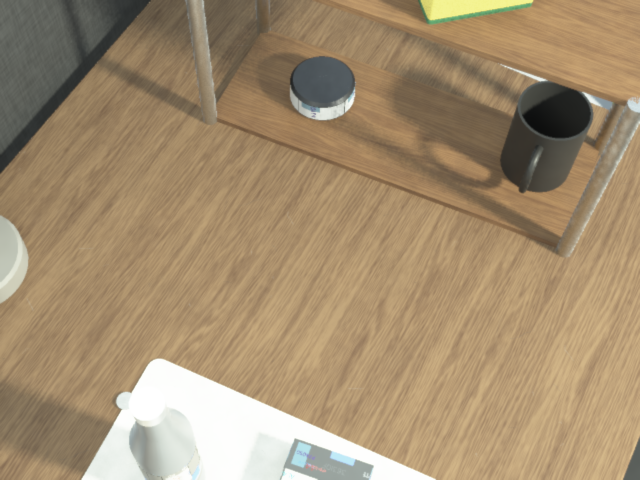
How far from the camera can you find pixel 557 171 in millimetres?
1141

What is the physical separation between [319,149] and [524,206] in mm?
268

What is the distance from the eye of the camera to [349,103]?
48.10 inches

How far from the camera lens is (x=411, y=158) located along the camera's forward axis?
1.20 meters

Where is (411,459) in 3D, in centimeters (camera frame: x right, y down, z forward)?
(9.9, 23.7, 101.6)

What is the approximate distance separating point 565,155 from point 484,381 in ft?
0.94

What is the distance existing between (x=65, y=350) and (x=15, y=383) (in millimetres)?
64

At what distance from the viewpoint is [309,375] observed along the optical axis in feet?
3.48

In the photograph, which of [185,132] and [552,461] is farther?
[185,132]

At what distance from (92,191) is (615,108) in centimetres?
65.1

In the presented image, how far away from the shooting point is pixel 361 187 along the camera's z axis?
118.8 centimetres

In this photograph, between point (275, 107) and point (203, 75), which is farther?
point (275, 107)

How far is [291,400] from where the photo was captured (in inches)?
41.20

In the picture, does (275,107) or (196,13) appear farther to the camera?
(275,107)

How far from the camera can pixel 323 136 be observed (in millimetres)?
1215

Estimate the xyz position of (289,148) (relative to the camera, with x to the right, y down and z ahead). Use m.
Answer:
(-0.039, -0.118, 1.215)

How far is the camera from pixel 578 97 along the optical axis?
112.5cm

